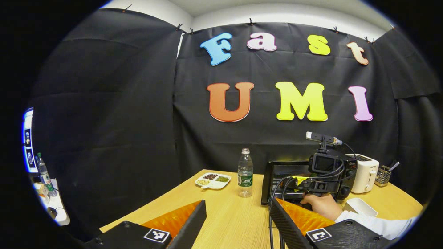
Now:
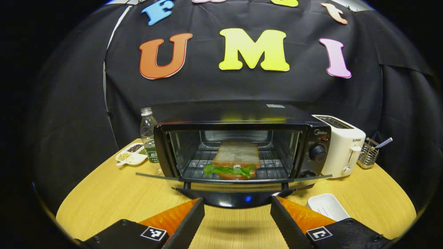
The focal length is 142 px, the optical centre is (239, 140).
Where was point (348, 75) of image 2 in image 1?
[370, 118]
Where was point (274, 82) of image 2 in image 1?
[317, 129]
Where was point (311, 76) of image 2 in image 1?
[343, 122]
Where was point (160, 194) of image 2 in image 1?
[251, 208]
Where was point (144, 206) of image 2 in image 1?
[240, 216]
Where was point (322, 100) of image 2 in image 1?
[352, 141]
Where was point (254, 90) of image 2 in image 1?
[303, 136]
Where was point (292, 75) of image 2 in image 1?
[329, 123]
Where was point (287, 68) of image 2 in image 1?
[326, 118]
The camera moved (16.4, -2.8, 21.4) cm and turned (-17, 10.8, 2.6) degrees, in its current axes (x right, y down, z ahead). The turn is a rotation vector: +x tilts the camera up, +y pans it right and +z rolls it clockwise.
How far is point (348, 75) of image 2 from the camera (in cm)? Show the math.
Same point in image 1: (370, 118)
Lens distortion: too large to triangulate
Depth by eye ≈ 54.1 cm
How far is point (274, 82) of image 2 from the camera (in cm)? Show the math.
Same point in image 1: (317, 129)
Lens distortion: too large to triangulate
Depth by eye ≈ 61.3 cm
